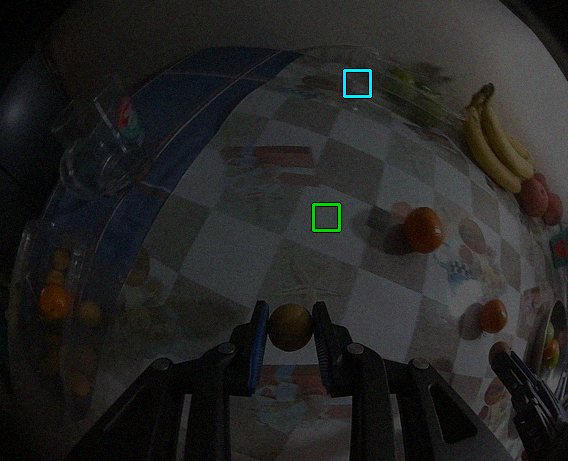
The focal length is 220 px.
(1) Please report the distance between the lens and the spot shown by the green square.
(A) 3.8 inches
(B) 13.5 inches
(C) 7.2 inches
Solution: (C) 7.2 inches
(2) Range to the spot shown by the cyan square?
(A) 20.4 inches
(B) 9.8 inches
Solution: (B) 9.8 inches
